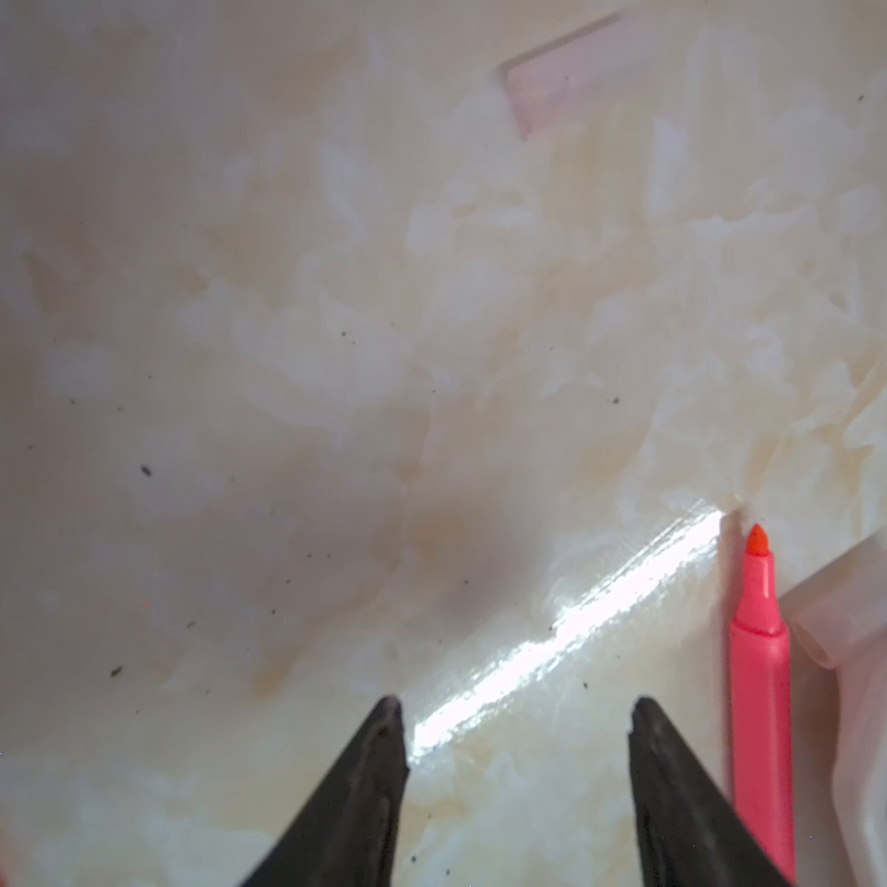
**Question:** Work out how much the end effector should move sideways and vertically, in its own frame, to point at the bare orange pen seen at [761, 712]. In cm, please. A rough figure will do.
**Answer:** 7 centimeters right, 4 centimeters down

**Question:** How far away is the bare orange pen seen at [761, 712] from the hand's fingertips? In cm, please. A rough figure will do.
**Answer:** 9 centimeters

